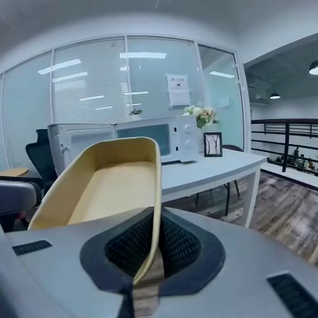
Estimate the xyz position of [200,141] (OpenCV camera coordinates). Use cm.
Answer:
(28.0, -11.0, 76.1)

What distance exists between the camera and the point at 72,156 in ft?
0.945

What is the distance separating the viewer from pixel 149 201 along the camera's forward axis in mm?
141

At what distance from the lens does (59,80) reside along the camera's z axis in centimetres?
107.9

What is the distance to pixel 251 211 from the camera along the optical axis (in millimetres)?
642

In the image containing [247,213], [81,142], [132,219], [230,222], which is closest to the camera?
[132,219]

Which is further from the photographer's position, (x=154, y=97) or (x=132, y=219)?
(x=154, y=97)

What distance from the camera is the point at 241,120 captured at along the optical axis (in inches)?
75.98

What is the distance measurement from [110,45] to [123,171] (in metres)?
1.935

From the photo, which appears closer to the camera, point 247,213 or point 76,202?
point 76,202

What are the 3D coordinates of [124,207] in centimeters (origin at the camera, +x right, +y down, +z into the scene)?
(-4.3, 6.0, 13.9)

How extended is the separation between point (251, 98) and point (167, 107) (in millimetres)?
3628

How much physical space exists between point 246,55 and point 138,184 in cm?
291.8

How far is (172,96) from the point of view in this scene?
58.63 inches

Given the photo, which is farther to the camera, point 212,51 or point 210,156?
point 212,51

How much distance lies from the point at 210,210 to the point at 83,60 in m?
2.483

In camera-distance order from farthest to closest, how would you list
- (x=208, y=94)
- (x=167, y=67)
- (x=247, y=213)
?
(x=208, y=94) > (x=167, y=67) > (x=247, y=213)

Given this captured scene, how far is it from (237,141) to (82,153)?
2.489 metres

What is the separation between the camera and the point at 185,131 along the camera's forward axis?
0.579 m

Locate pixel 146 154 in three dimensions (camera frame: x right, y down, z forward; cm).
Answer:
(-1.8, -0.6, 17.7)

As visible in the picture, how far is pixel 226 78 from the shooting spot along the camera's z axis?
1692 millimetres

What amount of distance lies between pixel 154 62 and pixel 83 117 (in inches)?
47.89

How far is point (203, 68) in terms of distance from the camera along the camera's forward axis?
154.7 cm
